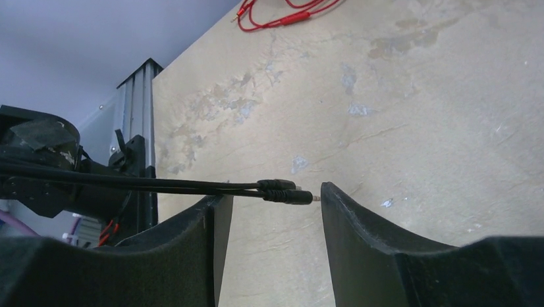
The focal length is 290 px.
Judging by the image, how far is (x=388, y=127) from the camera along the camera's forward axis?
22.4cm

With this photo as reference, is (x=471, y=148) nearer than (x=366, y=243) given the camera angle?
No

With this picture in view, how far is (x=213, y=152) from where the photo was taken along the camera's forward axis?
1.084 ft

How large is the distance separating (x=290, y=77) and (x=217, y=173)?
13.1 cm

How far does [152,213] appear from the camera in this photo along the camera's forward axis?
338 mm

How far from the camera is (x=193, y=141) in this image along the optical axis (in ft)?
1.191

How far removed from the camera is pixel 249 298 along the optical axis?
22.3cm

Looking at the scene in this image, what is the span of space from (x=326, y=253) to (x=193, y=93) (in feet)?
1.002

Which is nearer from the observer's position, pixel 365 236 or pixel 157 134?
pixel 365 236

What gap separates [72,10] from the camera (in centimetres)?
46.2

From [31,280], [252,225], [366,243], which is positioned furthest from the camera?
[252,225]

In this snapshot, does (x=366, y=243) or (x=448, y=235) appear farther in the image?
(x=448, y=235)

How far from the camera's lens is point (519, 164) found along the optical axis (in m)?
0.166

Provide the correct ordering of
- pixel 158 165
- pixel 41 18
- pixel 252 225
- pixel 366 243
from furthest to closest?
1. pixel 41 18
2. pixel 158 165
3. pixel 252 225
4. pixel 366 243

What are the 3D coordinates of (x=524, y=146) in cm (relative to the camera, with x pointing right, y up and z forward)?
(15.4, 0.4, 16.8)

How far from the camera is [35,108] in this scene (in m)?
0.561

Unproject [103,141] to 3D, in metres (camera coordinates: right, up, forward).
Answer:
(-0.297, 0.022, 0.507)

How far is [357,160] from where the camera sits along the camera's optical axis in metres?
0.226

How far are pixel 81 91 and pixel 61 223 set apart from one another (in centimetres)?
26.1

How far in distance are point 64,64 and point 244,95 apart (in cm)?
38.7

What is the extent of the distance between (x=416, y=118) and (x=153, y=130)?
0.364m

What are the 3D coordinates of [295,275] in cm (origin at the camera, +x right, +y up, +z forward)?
(1.7, -9.2, 21.2)

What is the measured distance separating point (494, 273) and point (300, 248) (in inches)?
7.67
